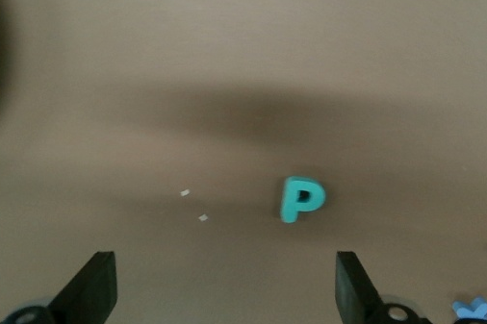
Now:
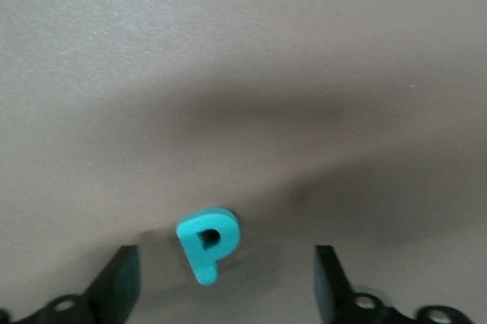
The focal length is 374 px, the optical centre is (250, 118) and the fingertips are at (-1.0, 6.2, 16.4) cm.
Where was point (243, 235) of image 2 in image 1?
[324, 203]
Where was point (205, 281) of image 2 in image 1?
[286, 220]
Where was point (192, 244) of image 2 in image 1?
[291, 195]
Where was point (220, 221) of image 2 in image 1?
[315, 189]
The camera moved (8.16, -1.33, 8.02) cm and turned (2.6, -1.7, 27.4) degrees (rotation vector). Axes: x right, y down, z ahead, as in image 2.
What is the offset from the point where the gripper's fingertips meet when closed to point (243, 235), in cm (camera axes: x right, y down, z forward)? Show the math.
Match in image 1: (324, 203)
Lens distortion: small
Without the rotation = (324, 203) rotated by (-2.6, 1.7, -27.4) degrees = (371, 174)
Parallax in x = 371 - 243 = 128 px
Pixels from centre = 371 - 250 = 121 px
Depth = (focal length * move right - pixels from centre * move ahead) / parallax = (374 * 8.16 - 121 * 8.02) / 128 = (3051.84 - 970.42) / 128 = 2081.42 / 128 = 16.3 cm
Right of the camera = (x - centre x) * depth / focal length = (243 - 250) * 16.3 / 374 = -0.3 cm
Down from the camera = (y - centre y) * depth / focal length = (235 - 118) * 16.3 / 374 = 5.1 cm
Offset = (right, down, depth) - fingertips = (-0.3, 5.1, 16.3) - (-1.0, 6.2, 16.4) = (0.7, -1.1, -0.1) cm
Between the fingers? maybe
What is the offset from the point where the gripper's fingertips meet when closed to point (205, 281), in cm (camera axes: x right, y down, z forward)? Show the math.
Match in image 1: (286, 220)
Lens distortion: small
Without the rotation = (286, 220) rotated by (-2.6, 1.7, -27.4) degrees = (345, 207)
Parallax in x = 345 - 205 = 140 px
Pixels from centre = 345 - 250 = 95 px
Depth = (focal length * move right - pixels from centre * move ahead) / parallax = (374 * 8.16 - 95 * 8.02) / 140 = (3051.84 - 761.9) / 140 = 2289.94 / 140 = 16.4 cm
Right of the camera = (x - centre x) * depth / focal length = (205 - 250) * 16.4 / 374 = -2.0 cm
Down from the camera = (y - centre y) * depth / focal length = (281 - 118) * 16.4 / 374 = 7.1 cm
Offset = (right, down, depth) - fingertips = (-2.0, 7.1, 16.4) - (-1.0, 6.2, 16.4) = (-1.0, 0.9, 0.0) cm
Between the fingers? yes
